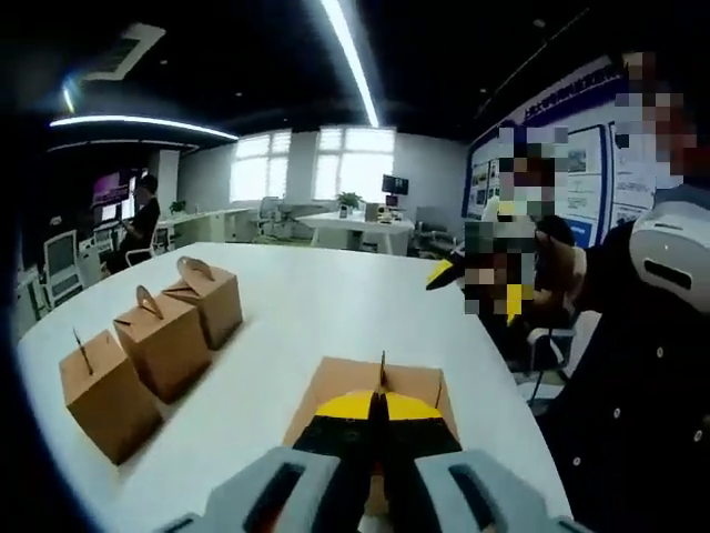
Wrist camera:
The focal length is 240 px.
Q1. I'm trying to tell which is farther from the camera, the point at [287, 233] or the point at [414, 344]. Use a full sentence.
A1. For the point at [287, 233] versus the point at [414, 344], the deeper object is the point at [287, 233].

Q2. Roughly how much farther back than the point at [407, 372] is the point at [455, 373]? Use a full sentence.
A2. From the camera, the point at [455, 373] is more distant than the point at [407, 372] by 4.8in.

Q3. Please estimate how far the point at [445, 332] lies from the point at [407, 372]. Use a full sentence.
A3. Going straight from the point at [445, 332] to the point at [407, 372] covers 9.7in.

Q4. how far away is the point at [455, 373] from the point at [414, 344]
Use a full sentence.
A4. A string stretched from the point at [414, 344] to the point at [455, 373] would measure 3.3in.

